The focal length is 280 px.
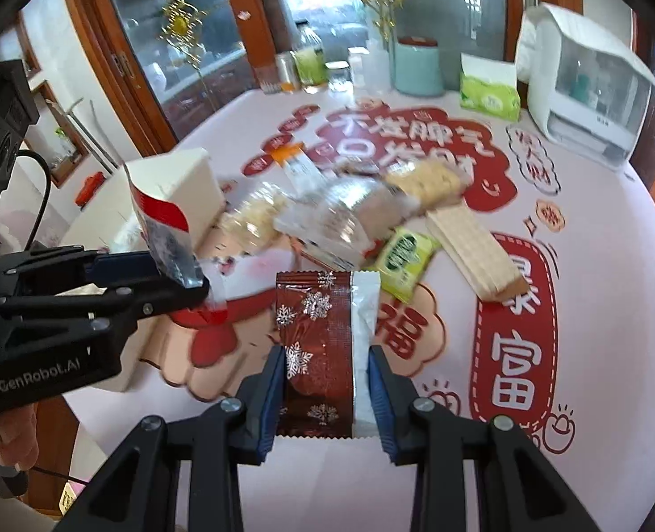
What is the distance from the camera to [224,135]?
20.08 inches

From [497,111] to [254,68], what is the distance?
25.48 inches

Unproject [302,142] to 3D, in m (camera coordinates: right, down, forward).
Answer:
(-0.040, -0.202, 0.411)

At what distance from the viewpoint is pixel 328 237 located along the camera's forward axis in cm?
22.5

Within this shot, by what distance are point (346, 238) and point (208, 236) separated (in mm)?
202

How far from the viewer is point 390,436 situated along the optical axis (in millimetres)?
69

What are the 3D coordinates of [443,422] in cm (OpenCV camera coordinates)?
(3.4, 4.4, 6.4)

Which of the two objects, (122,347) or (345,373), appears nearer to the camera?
(122,347)

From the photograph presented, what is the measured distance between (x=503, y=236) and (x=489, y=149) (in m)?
0.194

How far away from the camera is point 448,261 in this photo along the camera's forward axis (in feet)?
0.838

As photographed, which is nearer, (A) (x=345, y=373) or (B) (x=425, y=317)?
(A) (x=345, y=373)

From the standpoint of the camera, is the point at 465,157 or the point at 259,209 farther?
the point at 465,157

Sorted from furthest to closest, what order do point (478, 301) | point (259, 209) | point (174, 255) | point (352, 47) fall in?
1. point (352, 47)
2. point (259, 209)
3. point (478, 301)
4. point (174, 255)

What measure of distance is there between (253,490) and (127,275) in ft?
0.622

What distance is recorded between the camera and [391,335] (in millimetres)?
223

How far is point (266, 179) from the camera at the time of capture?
0.378 m

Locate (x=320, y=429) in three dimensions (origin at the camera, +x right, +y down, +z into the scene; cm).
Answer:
(-0.3, 6.8, 10.0)

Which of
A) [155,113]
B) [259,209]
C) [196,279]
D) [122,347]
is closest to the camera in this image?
[122,347]

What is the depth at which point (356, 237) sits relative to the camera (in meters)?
0.220

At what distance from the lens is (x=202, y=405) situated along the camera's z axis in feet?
0.684

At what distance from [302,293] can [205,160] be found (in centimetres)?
25.7

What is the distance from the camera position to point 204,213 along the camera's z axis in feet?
1.041

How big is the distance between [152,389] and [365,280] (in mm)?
253
